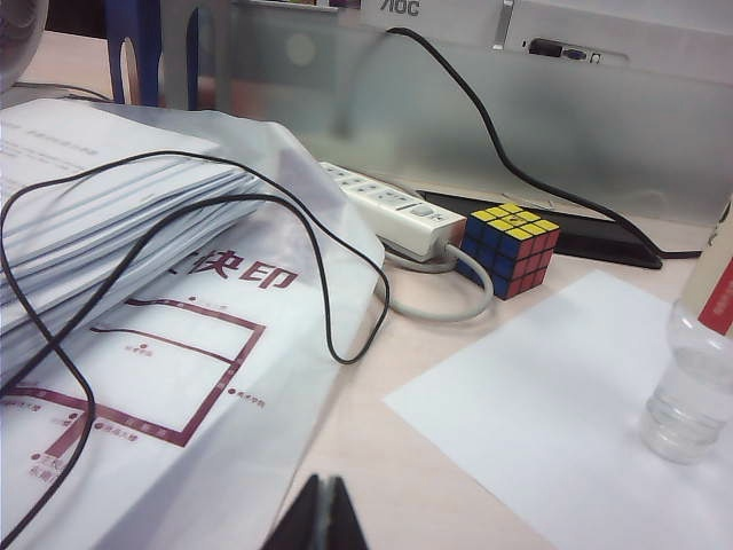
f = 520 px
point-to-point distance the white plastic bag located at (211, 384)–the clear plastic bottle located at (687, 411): 0.263 m
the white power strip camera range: 0.449 m
